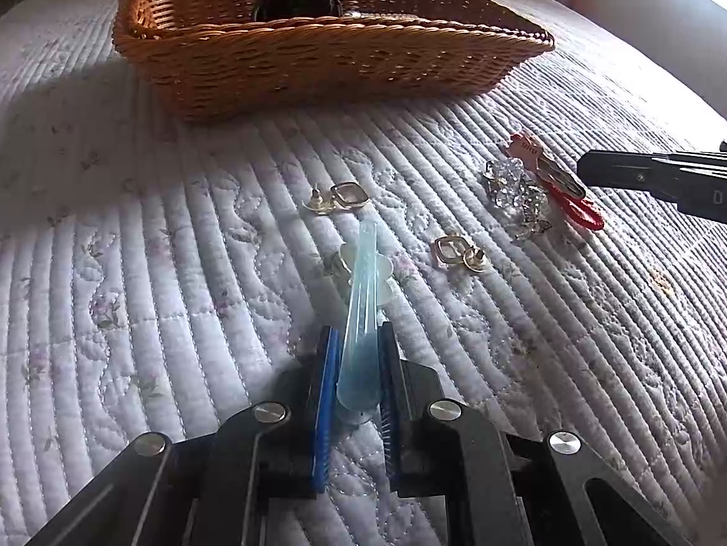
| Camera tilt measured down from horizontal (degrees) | 52 degrees |
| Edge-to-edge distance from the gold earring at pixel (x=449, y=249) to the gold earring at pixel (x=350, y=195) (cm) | 3.4 cm |
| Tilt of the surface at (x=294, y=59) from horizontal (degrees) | 56 degrees |
